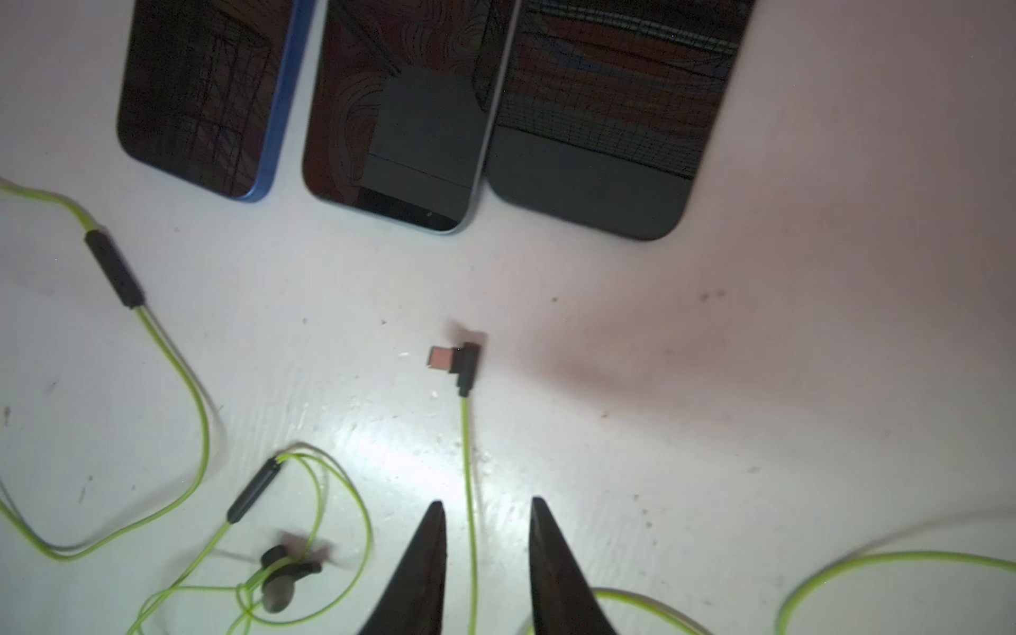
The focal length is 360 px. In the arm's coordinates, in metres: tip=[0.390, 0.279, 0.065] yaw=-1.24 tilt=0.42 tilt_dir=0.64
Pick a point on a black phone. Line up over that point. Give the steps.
Black phone: pixel (619, 69)
Going straight down, the gripper lands at: (510, 440)
Offset right in the picture ≈ 0.038 m
Offset up in the picture ≈ 0.129 m
Picture right, in the arm's axes = (cos(yaw), sin(yaw)) = (cos(-1.24), sin(-1.24)) = (0.325, -0.946)
Picture up, in the arm's axes = (-sin(yaw), cos(yaw)) = (0.946, 0.325)
Move = offset right × picture right + offset up × picture up = 0.038 × (0.325, -0.946) + 0.129 × (0.946, 0.325) = (0.134, 0.006) m
Goal = tip + move = (0.390, 0.279) + (0.134, 0.006) = (0.524, 0.285) m
Length of the move = √(0.134² + 0.006²) = 0.134 m
Already lined up (within 0.02 m)? 0.134 ≥ 0.02, so no
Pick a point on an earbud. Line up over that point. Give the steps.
Earbud: pixel (280, 583)
Going straight down, the gripper lands at: (510, 440)
Offset right in the picture ≈ -0.095 m
Offset up in the picture ≈ -0.059 m
Picture right, in the arm's axes = (cos(yaw), sin(yaw)) = (cos(-1.24), sin(-1.24)) = (0.325, -0.946)
Picture up, in the arm's axes = (-sin(yaw), cos(yaw)) = (0.946, 0.325)
Move = offset right × picture right + offset up × picture up = -0.095 × (0.325, -0.946) + (-0.059) × (0.946, 0.325) = (-0.087, 0.071) m
Goal = tip + move = (0.390, 0.279) + (-0.087, 0.071) = (0.303, 0.350) m
Length of the move = √((-0.087)² + 0.071²) = 0.112 m
Already lined up (within 0.02 m)? 0.112 ≥ 0.02, so no
